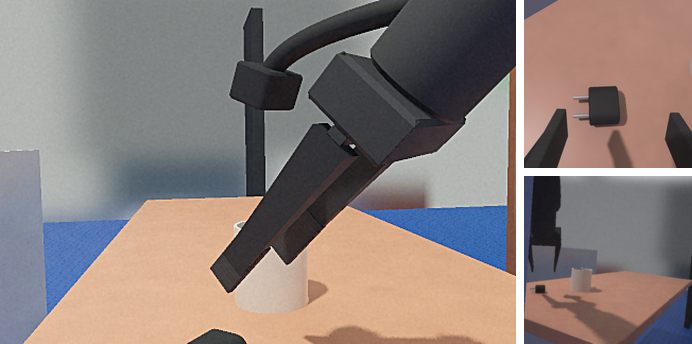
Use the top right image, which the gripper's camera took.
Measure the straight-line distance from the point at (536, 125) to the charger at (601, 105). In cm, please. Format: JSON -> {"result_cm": 7.1}
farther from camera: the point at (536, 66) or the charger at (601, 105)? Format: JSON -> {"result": "point at (536, 66)"}
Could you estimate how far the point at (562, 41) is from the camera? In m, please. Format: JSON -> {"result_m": 0.217}
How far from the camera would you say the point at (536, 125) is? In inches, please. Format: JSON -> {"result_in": 7.0}
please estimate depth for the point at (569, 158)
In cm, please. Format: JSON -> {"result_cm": 16.8}
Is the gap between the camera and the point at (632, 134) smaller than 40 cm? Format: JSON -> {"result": true}
